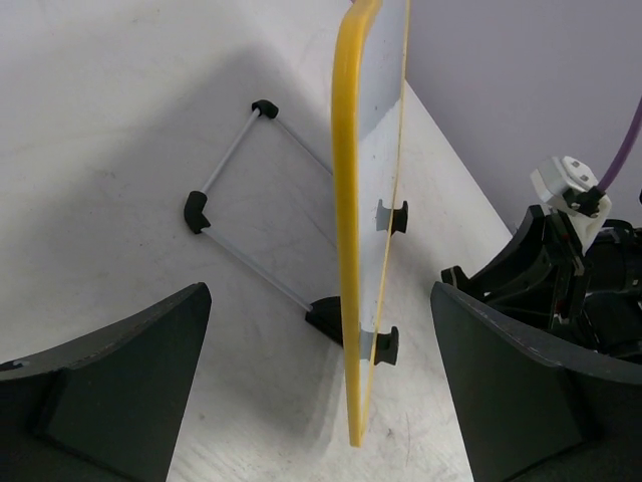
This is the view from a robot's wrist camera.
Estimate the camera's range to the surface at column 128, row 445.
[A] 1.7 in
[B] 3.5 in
[B] 3.5 in

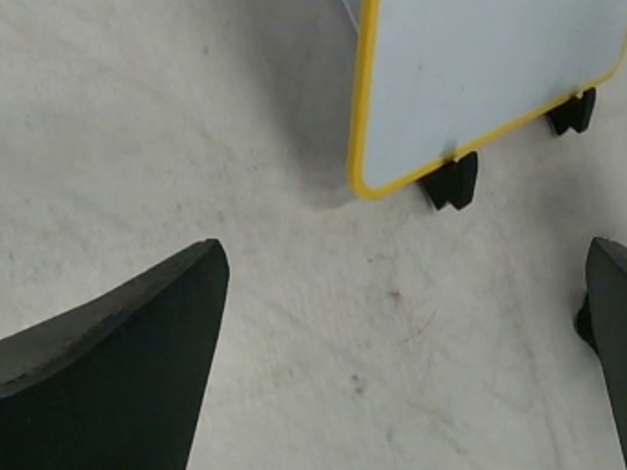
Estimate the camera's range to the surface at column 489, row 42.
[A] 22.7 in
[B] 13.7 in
[B] 13.7 in

